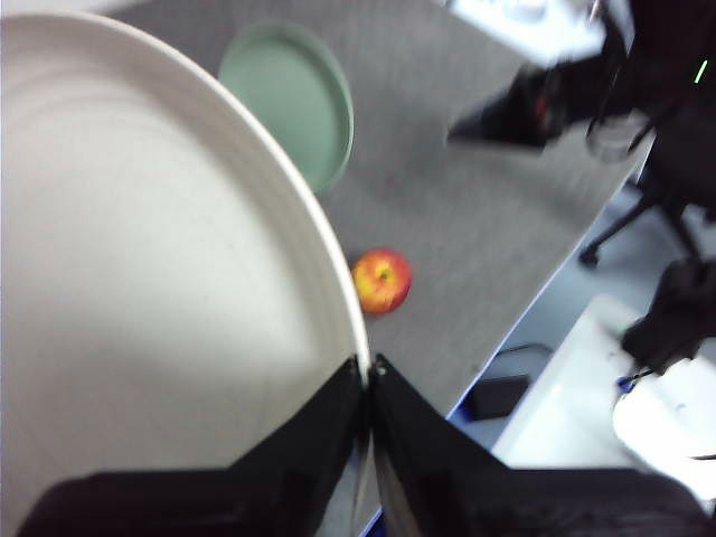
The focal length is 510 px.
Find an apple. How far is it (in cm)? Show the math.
Pixel: (382, 273)
Edges: (375, 248), (392, 309)
Span in the image = sqrt((392 - 375)**2 + (309 - 248)**2) = 63 px
Physical span ~ 7.6 cm
Depth = focal length * physical span / span in the image = 510 * 7.6 / 63 = 61.5 cm
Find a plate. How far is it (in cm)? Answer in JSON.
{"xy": [286, 77], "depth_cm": 60.0}
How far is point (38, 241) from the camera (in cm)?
16.9
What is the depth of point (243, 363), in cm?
16.0
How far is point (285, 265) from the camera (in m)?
0.153
